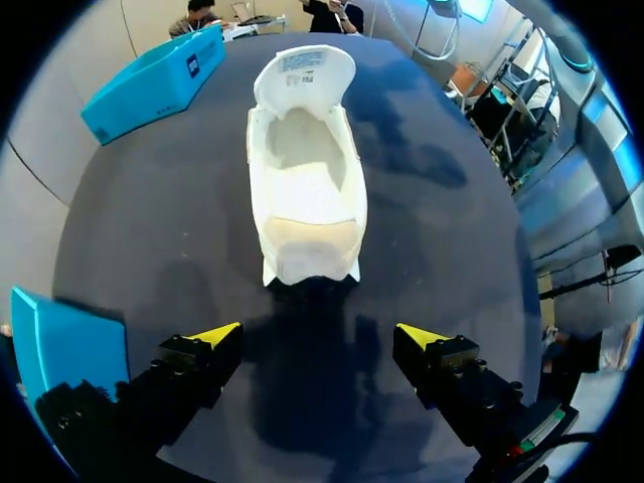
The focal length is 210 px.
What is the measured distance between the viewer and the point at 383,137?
0.293m

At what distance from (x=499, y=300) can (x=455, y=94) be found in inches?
64.69

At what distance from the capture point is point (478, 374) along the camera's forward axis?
47 mm

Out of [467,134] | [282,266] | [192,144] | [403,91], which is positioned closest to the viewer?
[282,266]

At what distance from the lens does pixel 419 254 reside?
228 mm

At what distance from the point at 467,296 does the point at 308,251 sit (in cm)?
22.2

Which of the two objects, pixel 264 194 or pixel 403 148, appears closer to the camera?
pixel 264 194

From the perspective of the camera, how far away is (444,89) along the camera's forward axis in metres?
0.986

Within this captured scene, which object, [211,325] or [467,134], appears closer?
[211,325]

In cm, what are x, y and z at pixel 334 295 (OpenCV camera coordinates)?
(1.4, 4.8, 20.7)

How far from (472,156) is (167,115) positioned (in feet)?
2.070

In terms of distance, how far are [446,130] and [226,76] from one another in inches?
20.38

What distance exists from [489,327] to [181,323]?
1.224 ft

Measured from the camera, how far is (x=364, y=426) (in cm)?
15.9

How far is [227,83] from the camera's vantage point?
348mm

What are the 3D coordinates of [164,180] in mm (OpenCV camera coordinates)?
(-232, -98, 244)

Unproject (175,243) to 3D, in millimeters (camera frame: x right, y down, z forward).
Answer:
(-173, -4, 213)

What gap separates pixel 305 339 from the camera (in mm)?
190

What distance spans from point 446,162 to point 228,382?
16.75 inches

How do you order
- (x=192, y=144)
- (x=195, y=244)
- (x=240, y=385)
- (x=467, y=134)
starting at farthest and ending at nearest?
1. (x=467, y=134)
2. (x=192, y=144)
3. (x=195, y=244)
4. (x=240, y=385)

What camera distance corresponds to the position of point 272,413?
6.30 inches

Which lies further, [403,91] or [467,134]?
[403,91]

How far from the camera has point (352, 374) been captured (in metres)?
0.180
